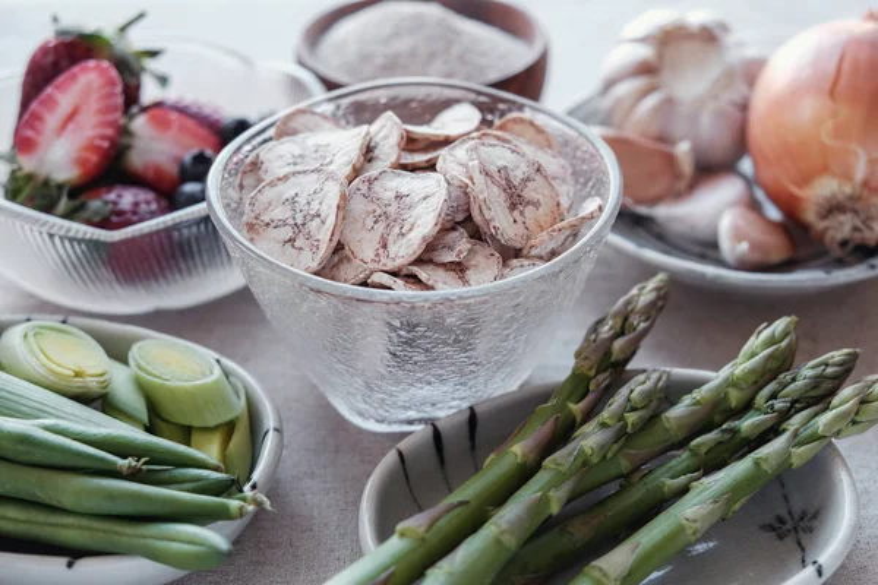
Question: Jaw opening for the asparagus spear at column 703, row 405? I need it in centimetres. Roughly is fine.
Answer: 1 centimetre.

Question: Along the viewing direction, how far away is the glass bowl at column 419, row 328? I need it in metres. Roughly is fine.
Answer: 0.37 metres.

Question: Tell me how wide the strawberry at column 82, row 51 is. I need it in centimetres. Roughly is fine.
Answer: 3 centimetres.

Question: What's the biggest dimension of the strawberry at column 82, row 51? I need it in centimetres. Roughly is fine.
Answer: 4 centimetres.

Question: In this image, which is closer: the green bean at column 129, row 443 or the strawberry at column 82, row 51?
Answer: The green bean.

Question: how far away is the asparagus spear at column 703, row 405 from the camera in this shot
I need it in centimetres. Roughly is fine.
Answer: 38 centimetres.

